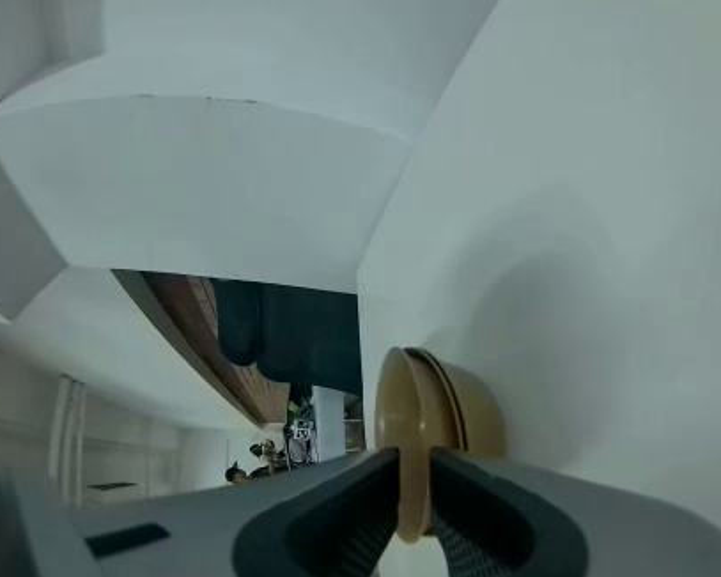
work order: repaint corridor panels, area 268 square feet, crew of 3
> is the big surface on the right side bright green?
no, it's whitish
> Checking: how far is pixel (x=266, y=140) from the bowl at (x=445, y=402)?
About 14.8 in
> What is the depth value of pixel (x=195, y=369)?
About 55.5 in
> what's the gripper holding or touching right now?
it looks to have the rim of a tan bowl between its fingers.
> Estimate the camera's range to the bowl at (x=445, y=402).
About 4.9 in
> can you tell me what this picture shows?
a gripper with dark fingers is at some tan bowls beside a plain white surface, with a room and some dark seating in the background.
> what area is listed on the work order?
the area listed is 268 square feet.
